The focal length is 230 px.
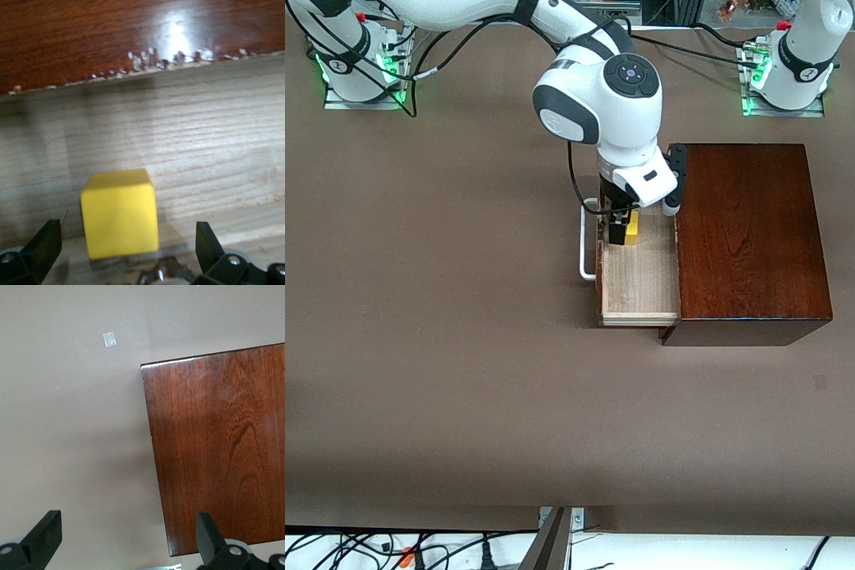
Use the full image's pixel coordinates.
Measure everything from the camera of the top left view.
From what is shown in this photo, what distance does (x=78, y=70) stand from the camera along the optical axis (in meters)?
0.105

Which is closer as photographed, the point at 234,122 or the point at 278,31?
the point at 278,31

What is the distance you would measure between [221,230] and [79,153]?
0.132 metres

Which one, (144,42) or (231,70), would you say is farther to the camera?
(231,70)

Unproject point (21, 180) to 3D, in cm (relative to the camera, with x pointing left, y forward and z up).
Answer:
(10.1, 19.2, -3.1)

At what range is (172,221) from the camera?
0.204m

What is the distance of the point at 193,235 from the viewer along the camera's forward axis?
187mm

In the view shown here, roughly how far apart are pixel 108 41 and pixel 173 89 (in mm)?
99

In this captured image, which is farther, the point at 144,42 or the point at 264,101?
the point at 264,101

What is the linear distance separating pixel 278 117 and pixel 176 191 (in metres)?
0.114

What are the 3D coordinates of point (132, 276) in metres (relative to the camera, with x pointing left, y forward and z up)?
(0.007, 0.156, -0.092)

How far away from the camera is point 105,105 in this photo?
0.192m

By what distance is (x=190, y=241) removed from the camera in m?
0.181

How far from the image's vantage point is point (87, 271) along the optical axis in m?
0.161

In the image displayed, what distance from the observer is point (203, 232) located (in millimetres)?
129

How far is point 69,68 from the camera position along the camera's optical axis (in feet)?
0.343

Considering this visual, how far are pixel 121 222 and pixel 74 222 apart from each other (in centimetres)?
6.8

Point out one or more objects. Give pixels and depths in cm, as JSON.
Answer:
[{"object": "yellow block", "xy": [120, 212], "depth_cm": 15.0}]
